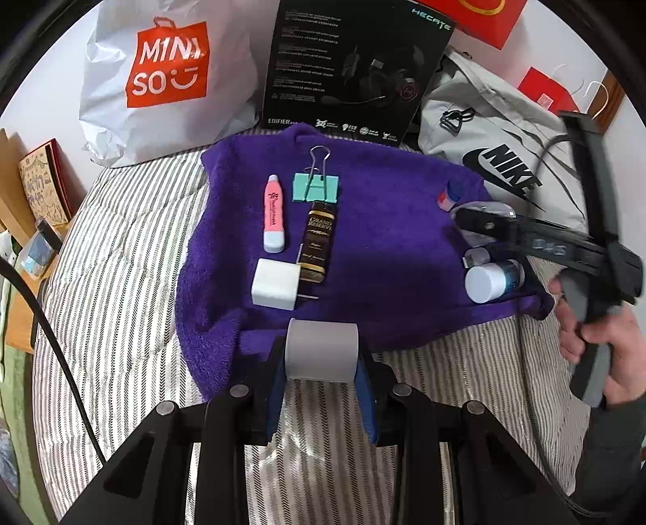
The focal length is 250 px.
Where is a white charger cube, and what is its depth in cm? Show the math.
Location: (275, 284)
Edge pixels: (271, 307), (279, 261)
Apparent span = √((279 − 271)² + (307 − 261)²) = 47 px
True span ≈ 3.0 cm
Distance = focal length × true span / apparent span = 250 × 3.0 / 47 = 16.0 cm
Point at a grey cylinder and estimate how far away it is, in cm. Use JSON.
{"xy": [322, 349], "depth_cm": 10.4}
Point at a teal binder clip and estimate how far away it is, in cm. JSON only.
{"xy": [316, 187], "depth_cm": 22.1}
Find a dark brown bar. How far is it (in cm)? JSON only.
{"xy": [318, 242], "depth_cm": 19.5}
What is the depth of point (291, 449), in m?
0.133
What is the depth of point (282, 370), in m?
0.097
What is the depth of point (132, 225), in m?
0.186
